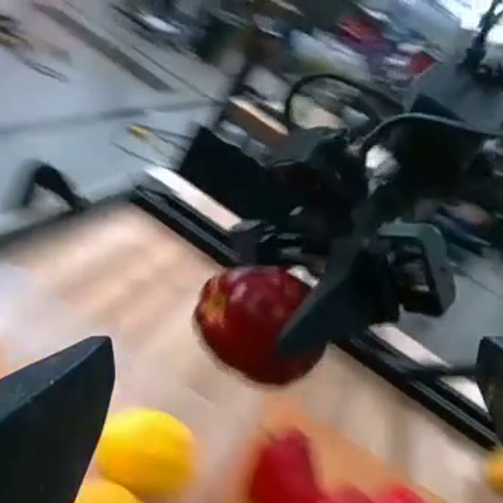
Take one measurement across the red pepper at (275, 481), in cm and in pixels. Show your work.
Real size ≈ 6.0 cm
Edge pixels: (249, 488), (314, 472)
Apparent size = √((314 − 249)² + (488 − 472)²) = 67 px
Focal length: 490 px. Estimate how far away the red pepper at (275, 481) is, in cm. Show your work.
Distance from the camera = focal length × real size / apparent size = 490 × 6.0 / 67 = 43.9 cm
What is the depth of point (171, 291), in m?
0.643
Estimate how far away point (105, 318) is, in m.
0.541
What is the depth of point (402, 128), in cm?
32.7
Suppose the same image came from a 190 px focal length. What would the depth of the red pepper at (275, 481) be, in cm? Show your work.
Distance from the camera = focal length × real size / apparent size = 190 × 6.0 / 67 = 17.0 cm
